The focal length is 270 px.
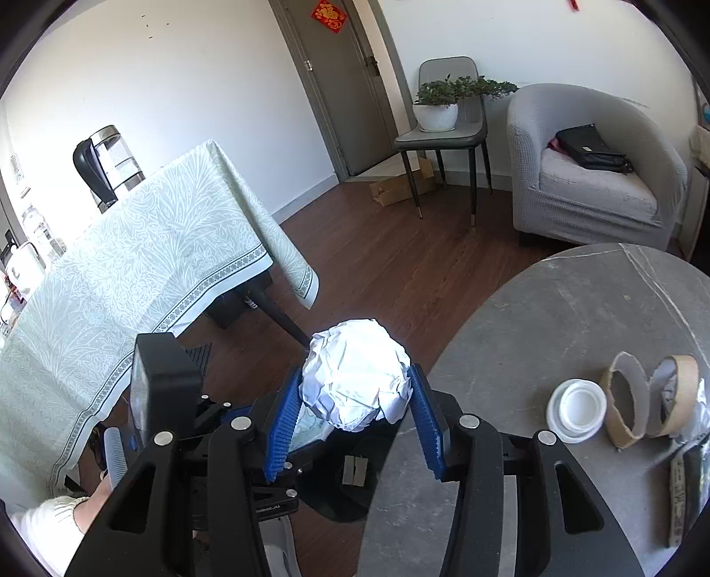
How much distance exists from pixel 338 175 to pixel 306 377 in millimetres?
2350

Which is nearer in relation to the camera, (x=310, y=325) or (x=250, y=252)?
(x=250, y=252)

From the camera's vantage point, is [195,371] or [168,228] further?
[168,228]

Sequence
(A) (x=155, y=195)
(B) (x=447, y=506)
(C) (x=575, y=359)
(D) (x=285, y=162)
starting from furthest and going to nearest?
(D) (x=285, y=162) → (A) (x=155, y=195) → (C) (x=575, y=359) → (B) (x=447, y=506)

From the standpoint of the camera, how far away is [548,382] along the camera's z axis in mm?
139

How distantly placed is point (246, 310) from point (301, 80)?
180.3 centimetres

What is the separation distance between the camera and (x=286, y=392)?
98mm

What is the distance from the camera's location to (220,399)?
875 mm

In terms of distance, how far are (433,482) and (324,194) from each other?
7.308ft

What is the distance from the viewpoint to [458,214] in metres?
1.30

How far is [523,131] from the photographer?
59.9cm

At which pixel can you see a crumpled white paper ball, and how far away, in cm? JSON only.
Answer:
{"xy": [355, 377], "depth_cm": 11.0}

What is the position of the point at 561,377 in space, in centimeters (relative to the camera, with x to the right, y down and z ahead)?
(13.7, 5.2, 13.7)

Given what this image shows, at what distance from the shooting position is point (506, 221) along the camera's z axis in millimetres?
1137

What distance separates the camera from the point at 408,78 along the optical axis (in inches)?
46.99

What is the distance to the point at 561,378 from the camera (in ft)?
0.45

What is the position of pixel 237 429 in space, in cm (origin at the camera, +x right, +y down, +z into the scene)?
(-3.7, 4.1, 7.2)

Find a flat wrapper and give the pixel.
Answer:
(676,497)

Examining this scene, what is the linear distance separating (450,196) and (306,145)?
118.6 centimetres
